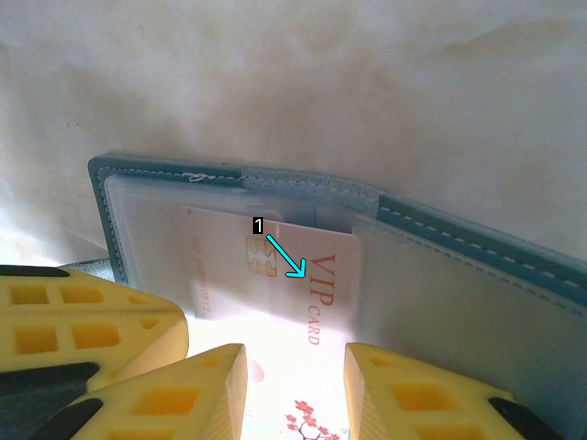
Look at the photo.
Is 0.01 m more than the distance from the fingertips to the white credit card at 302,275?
No.
